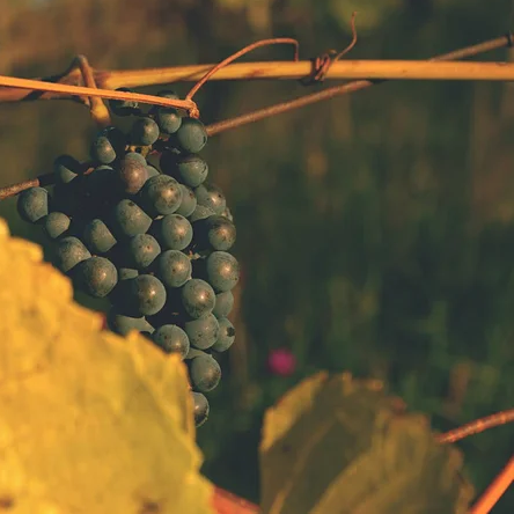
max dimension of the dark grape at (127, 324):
0.016m
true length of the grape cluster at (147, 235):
0.107m
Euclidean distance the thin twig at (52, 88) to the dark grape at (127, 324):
0.083m
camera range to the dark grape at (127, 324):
0.392m
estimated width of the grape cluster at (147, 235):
0.058m
